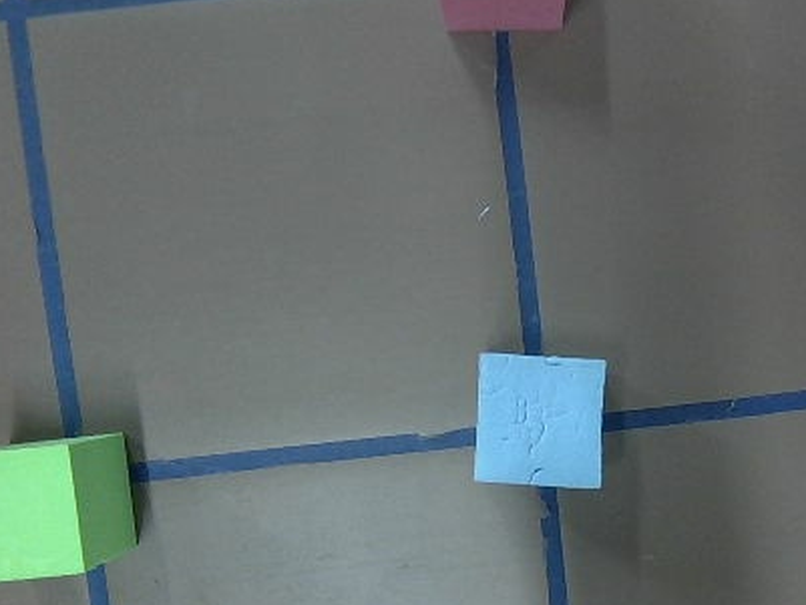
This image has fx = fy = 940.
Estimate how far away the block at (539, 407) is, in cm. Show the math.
Actual size ≈ 6.0 cm
Edge pixels: (536, 486), (542, 359)
Apparent size = √((542 − 536)² + (486 − 359)²) = 127 px
Distance from the camera = focal length × actual size / apparent size = 940 × 6.0 / 127 = 44.4 cm
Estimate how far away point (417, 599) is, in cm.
51.0
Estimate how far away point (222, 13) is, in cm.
47.4
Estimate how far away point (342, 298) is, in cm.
49.2
